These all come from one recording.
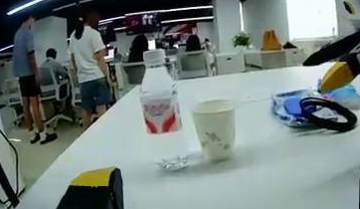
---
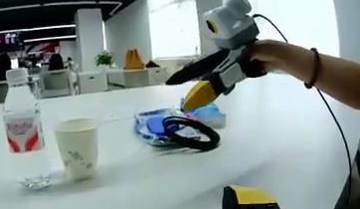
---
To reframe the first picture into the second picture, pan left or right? Right.
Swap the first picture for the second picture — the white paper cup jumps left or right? Left.
